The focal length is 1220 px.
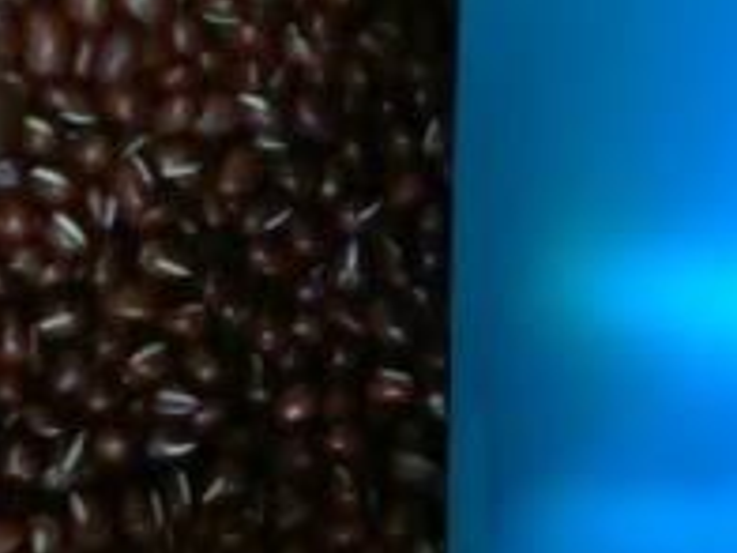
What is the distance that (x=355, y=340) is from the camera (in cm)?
16.1

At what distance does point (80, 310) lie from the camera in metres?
0.156

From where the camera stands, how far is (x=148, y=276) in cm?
15.6

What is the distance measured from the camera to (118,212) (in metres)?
0.156

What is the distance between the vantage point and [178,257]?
0.513ft

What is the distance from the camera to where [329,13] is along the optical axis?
0.161 metres

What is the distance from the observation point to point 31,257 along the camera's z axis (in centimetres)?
15.4

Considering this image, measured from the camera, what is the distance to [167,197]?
15.6 cm
